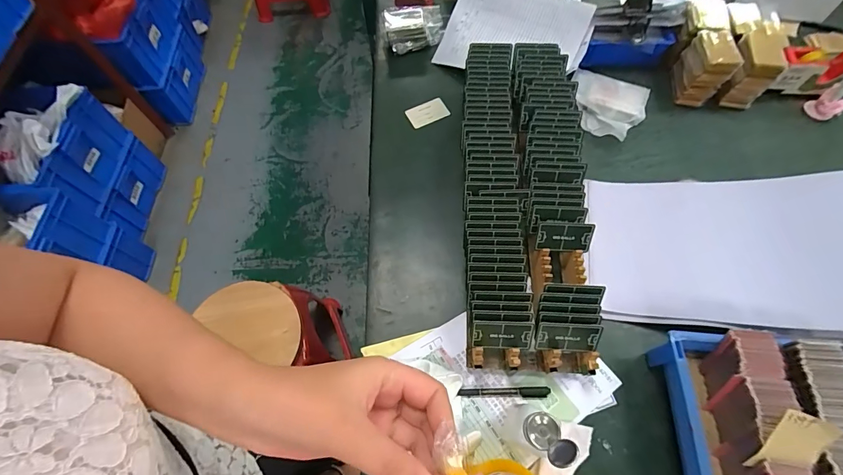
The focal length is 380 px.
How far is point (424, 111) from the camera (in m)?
0.824
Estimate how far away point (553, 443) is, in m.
0.414
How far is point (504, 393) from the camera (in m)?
0.569
